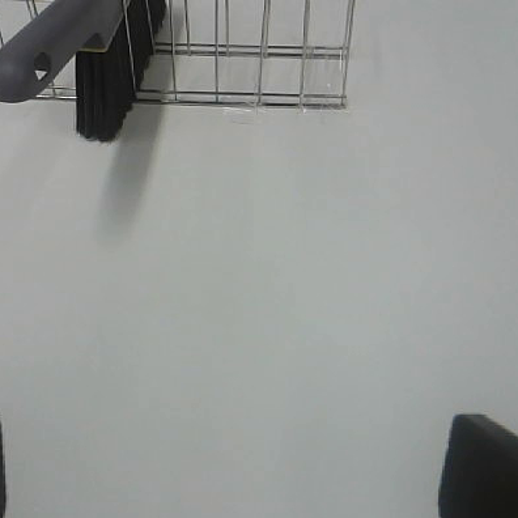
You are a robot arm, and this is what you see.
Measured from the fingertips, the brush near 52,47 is 347 mm away.
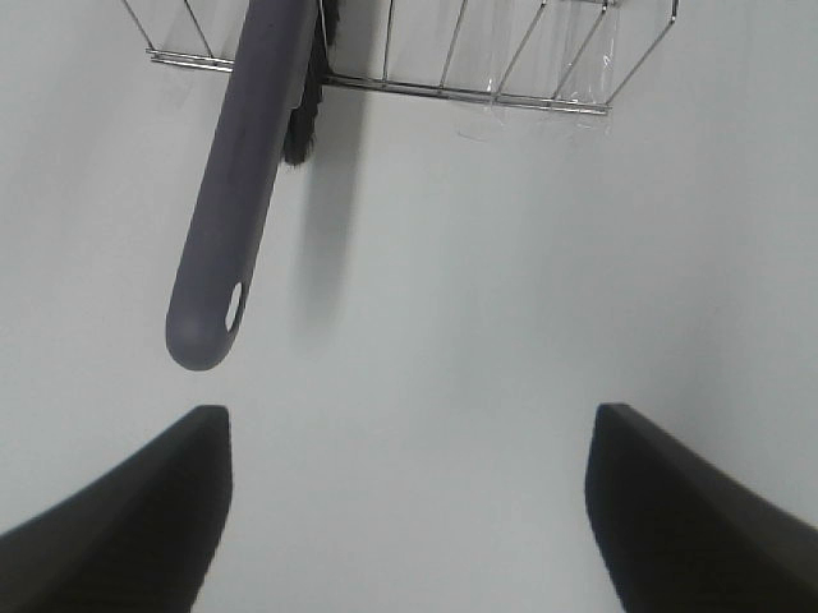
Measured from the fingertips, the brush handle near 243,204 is 182 mm away.
